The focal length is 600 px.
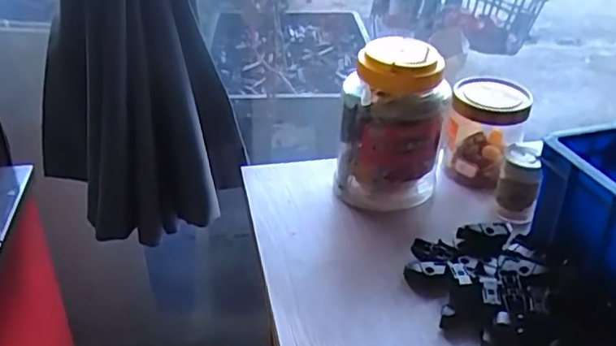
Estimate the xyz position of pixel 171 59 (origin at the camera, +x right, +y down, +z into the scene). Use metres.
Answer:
(-0.125, -0.104, 0.550)

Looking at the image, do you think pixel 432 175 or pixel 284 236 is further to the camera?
pixel 432 175

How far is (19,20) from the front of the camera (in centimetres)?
87.5

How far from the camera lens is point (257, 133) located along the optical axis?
46.87 inches

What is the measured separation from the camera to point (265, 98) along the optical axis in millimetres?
1213

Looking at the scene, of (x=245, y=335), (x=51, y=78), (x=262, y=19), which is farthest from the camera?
(x=245, y=335)

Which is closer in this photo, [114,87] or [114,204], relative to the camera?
[114,87]

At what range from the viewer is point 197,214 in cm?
73.9

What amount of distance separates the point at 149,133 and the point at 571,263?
453 mm

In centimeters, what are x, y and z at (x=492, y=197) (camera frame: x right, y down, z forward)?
(21.1, 2.8, 68.6)

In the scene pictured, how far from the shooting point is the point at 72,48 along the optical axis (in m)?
0.62

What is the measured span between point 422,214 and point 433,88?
0.15 meters

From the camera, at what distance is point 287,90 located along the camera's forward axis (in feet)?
4.16

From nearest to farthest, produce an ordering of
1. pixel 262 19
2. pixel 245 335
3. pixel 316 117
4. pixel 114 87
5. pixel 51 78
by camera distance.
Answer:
pixel 114 87 < pixel 51 78 < pixel 262 19 < pixel 316 117 < pixel 245 335

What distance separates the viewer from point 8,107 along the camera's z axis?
1.09 metres

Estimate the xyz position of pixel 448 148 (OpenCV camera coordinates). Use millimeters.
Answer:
(170, -30, 722)

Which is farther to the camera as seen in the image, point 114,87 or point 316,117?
point 316,117

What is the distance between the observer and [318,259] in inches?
23.75

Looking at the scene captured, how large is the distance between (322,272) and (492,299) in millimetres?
165

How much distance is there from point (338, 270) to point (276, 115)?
0.66m

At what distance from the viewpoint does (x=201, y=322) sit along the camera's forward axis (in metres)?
1.41

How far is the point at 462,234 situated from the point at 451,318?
109 millimetres

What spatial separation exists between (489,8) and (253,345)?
126.0 centimetres
